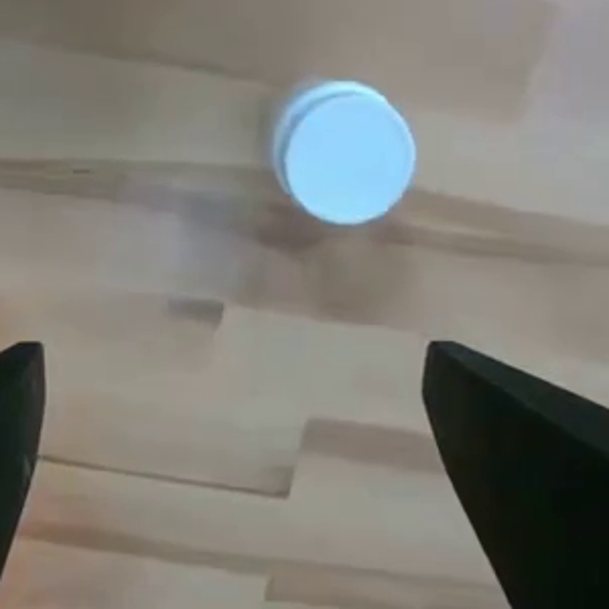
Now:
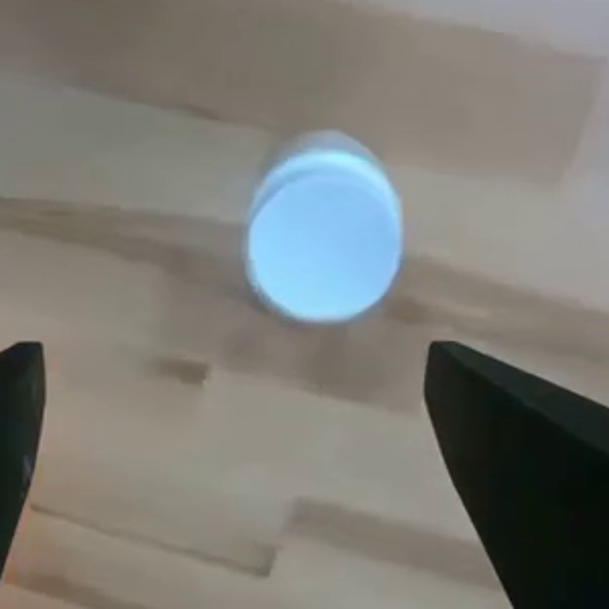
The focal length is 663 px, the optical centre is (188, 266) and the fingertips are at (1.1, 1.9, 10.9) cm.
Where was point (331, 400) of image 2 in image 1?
[338, 325]
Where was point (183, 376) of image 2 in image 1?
[198, 316]
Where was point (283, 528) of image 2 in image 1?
[298, 450]
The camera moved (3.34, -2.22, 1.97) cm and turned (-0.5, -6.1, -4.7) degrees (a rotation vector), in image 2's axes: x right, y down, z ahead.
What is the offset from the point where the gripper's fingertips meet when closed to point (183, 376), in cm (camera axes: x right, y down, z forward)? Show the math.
Same point in image 1: (198, 316)
Lens distortion: small
With the camera's turn undone = (198, 316) rotated by (0.5, 6.1, 4.7) degrees = (265, 314)
Disparity in x = 265 - 183 = 82 px
Pixels from centre = 265 - 188 = 77 px
Depth = (focal length × move right - pixels from centre × move ahead) / disparity = (663 × 3.34 - 77 × 1.97) / 82 = (2214.42 - 151.69) / 82 = 2062.73 / 82 = 25.2 cm
Right of the camera = (x - centre x) × depth / focal length = (183 - 188) × 25.2 / 663 = -0.2 cm
Down from the camera = (y - centre y) × depth / focal length = (376 - 266) × 25.2 / 663 = 4.2 cm
Offset = (right, down, depth) - fingertips = (-0.2, 4.2, 25.2) - (1.1, 1.9, 10.9) = (-1.3, 2.3, 14.3) cm
Between the fingers? no
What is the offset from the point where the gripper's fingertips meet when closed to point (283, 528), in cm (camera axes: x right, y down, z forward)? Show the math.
Same point in image 1: (298, 450)
Lens distortion: small
With the camera's turn undone = (298, 450) rotated by (0.5, 6.1, 4.7) degrees = (356, 459)
Disparity in x = 356 - 283 = 73 px
Pixels from centre = 356 - 188 = 168 px
Depth = (focal length × move right - pixels from centre × move ahead) / disparity = (663 × 3.34 - 168 × 1.97) / 73 = (2214.42 - 330.96) / 73 = 1883.46 / 73 = 25.8 cm
Right of the camera = (x - centre x) × depth / focal length = (283 - 188) × 25.8 / 663 = 3.7 cm
Down from the camera = (y - centre y) × depth / focal length = (528 - 266) × 25.8 / 663 = 10.2 cm
Offset = (right, down, depth) - fingertips = (3.7, 10.2, 25.8) - (1.1, 1.9, 10.9) = (2.6, 8.3, 14.9) cm
Between the fingers? no
